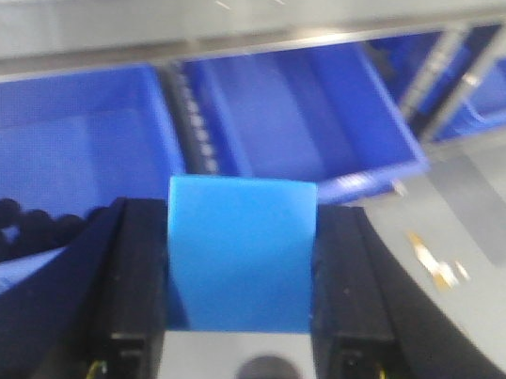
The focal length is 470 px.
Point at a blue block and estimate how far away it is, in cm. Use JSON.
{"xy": [242, 232], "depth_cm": 10.2}
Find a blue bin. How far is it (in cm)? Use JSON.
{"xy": [310, 115], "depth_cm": 117.9}
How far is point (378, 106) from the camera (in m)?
1.026
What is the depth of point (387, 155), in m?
1.006
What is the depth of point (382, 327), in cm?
7.5
